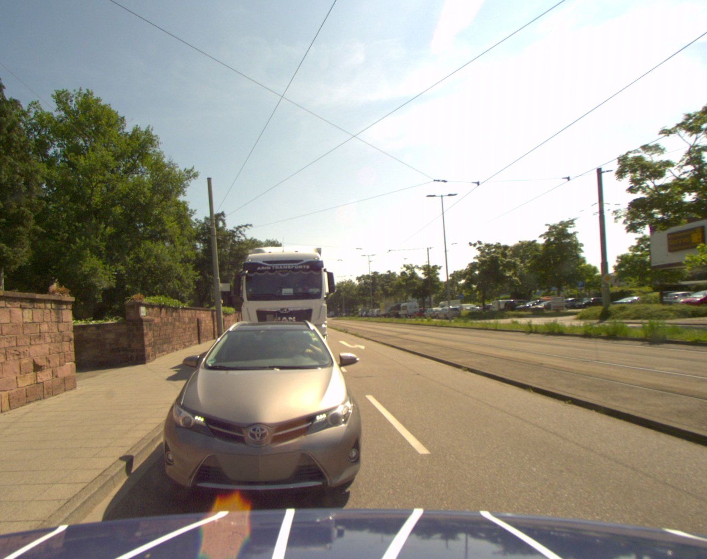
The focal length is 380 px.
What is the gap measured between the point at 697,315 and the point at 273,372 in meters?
27.8

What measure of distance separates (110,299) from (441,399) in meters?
43.8

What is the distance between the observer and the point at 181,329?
15.9 m

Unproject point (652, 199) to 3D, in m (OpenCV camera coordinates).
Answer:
(13.93, -3.64, 21.45)

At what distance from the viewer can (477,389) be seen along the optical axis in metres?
8.40

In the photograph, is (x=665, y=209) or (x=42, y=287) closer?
(x=665, y=209)

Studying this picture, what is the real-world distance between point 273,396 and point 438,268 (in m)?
66.4

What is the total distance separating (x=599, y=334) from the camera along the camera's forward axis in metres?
15.6

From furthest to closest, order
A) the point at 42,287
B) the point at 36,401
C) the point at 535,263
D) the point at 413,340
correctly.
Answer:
the point at 535,263 → the point at 42,287 → the point at 413,340 → the point at 36,401

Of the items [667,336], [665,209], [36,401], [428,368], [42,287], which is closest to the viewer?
[36,401]

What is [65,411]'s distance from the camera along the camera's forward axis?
5.70 m

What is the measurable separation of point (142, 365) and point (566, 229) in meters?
43.3

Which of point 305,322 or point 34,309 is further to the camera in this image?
point 305,322

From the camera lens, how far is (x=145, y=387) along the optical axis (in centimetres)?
804

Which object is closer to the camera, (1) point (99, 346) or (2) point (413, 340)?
(1) point (99, 346)

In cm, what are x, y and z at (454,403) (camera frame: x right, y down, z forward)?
(175, 226, 706)

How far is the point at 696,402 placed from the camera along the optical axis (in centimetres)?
660

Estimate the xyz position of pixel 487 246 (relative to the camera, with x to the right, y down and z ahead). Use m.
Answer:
(14.95, -3.62, 48.52)

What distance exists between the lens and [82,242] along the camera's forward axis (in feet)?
77.3

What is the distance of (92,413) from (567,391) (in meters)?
8.53

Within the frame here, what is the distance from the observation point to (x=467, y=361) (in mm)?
11930

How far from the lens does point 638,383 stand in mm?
8088

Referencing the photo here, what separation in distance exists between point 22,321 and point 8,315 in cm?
31
